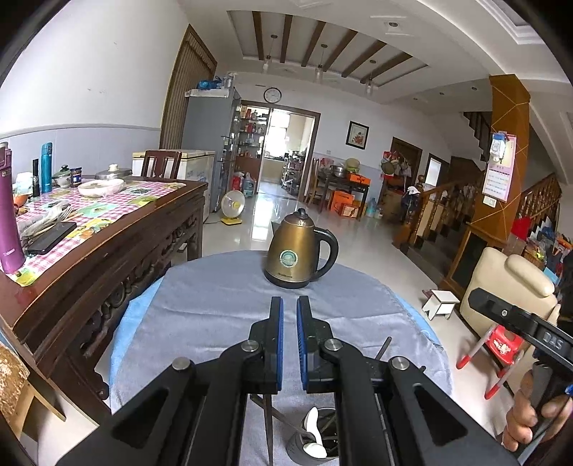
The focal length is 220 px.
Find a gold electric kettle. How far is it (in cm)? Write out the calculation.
Location: (299, 253)
Edges: (269, 281), (317, 227)
Size in the image = sqrt((317 - 269)^2 + (281 - 227)^2) = 72 px
True size ≈ 22.5 cm
Distance from the camera = focal length * true size / size in the image = 220 * 22.5 / 72 = 68.8 cm
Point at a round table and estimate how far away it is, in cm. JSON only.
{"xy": [215, 298], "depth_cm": 56.4}
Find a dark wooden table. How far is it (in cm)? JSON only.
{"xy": [107, 237], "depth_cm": 33.5}
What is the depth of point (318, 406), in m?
0.33
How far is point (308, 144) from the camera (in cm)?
443.7
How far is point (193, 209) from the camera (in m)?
0.89
